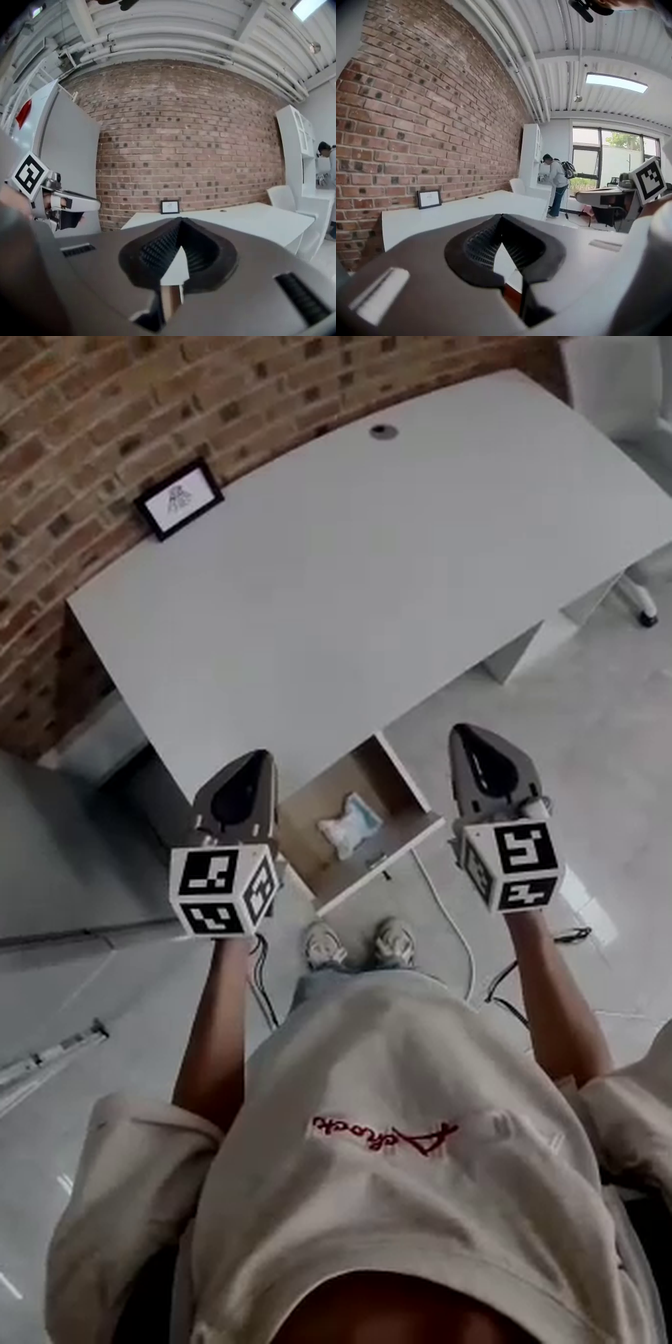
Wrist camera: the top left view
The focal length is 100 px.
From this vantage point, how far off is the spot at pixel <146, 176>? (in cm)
approximately 82.9 centimetres
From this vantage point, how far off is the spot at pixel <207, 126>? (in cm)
approximately 85.4 centimetres
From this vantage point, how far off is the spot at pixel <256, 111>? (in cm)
approximately 87.0 centimetres
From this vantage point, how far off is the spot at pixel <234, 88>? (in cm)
approximately 89.3 centimetres
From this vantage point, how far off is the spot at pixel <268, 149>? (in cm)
approximately 83.6 centimetres
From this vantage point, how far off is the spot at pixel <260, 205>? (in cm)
approximately 67.1 centimetres
